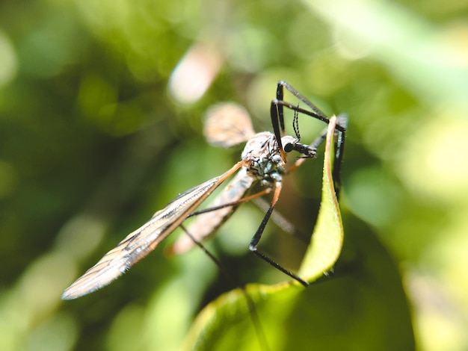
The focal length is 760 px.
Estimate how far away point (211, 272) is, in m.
0.061
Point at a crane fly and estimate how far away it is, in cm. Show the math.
Position in the image: (235, 193)
Opposite edges: (62, 298), (322, 114)
Size in pixels = √((322 - 62)² + (298 - 114)²) = 319 px
Real size ≈ 2.2 cm
Distance from the camera = focal length × real size / size in pixels = 760 × 2.2 / 319 = 5.2 cm
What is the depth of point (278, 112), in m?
0.053
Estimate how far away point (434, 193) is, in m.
0.061
